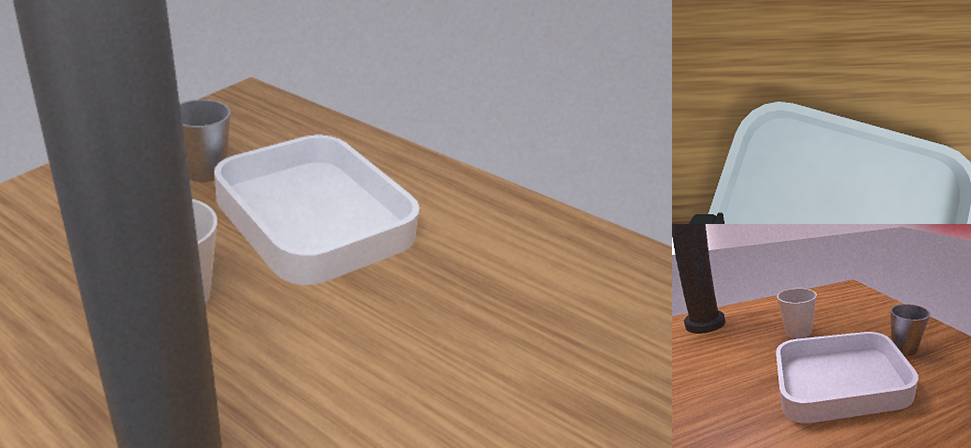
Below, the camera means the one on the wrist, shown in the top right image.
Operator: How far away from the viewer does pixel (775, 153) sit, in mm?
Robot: 450 millimeters.
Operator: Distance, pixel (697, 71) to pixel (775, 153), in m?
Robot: 0.11 meters.
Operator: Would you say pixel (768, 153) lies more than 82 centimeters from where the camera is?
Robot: No.
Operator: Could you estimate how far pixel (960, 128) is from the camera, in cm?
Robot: 46 centimeters.
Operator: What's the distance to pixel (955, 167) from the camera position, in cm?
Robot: 43 centimeters.
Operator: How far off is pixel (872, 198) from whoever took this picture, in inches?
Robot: 17 inches.
